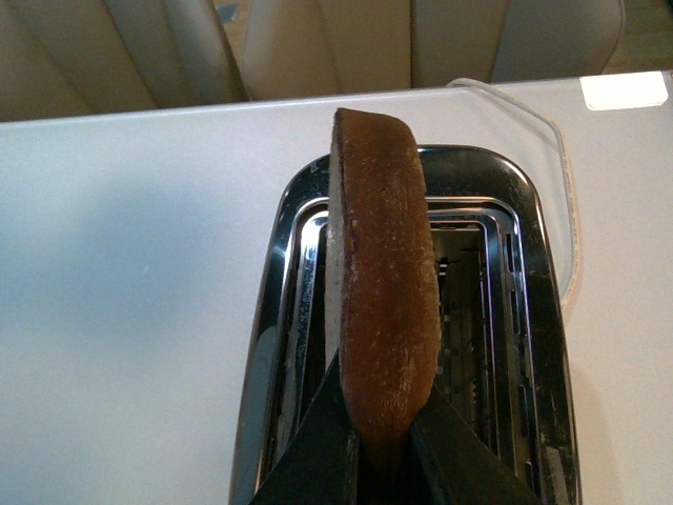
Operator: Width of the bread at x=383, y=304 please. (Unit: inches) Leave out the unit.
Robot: 0.7
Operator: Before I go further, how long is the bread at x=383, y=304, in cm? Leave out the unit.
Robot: 7.4
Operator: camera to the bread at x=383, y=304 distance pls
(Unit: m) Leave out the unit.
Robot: 0.072
